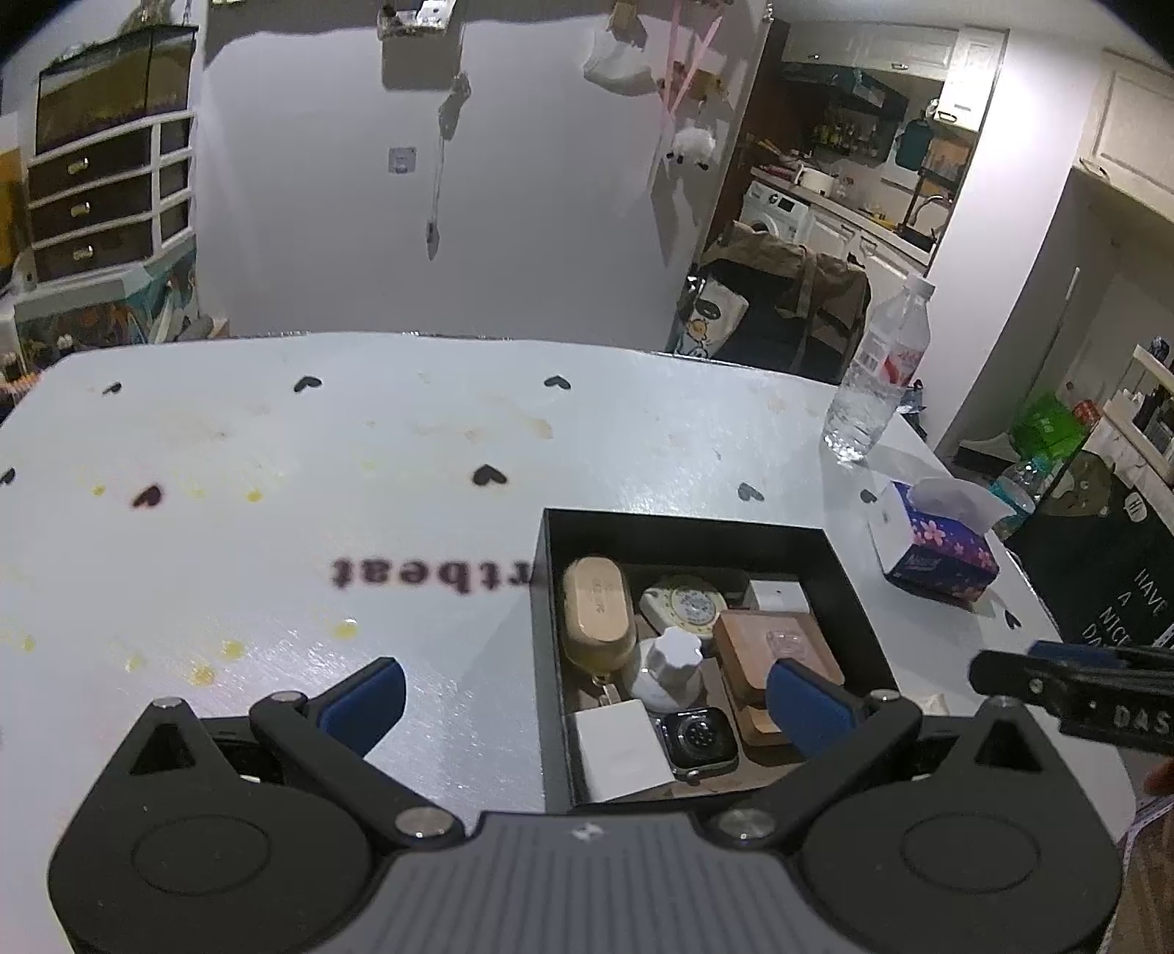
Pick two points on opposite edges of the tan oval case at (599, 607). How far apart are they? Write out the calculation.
Real span ~ 7.5 cm
Endpoints: (598, 556), (601, 677)
Apparent span = sqrt((601 - 598)**2 + (677 - 556)**2) = 121 px
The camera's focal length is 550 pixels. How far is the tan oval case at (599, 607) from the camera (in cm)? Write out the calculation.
Distance = focal length * real span / apparent span = 550 * 7.5 / 121 = 34.1 cm
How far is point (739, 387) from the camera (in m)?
0.643
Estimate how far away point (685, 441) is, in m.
0.533
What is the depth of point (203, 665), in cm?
26.8
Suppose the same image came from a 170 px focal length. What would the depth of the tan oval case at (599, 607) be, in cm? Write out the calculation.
Distance = focal length * real span / apparent span = 170 * 7.5 / 121 = 10.5 cm
